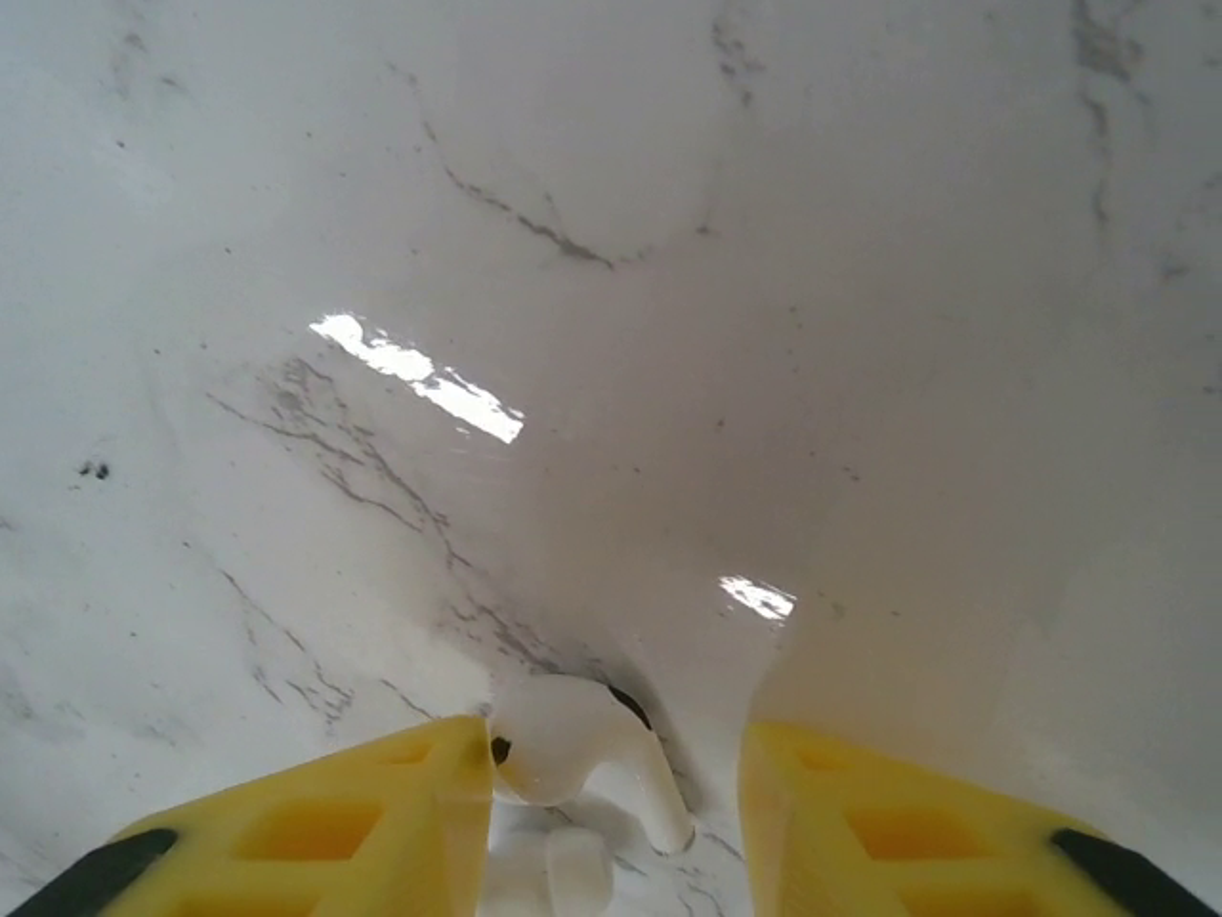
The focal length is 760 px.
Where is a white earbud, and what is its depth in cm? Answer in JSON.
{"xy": [558, 726], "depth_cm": 9.2}
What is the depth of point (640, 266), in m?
0.073
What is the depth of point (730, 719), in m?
0.093
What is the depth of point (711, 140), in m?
0.067
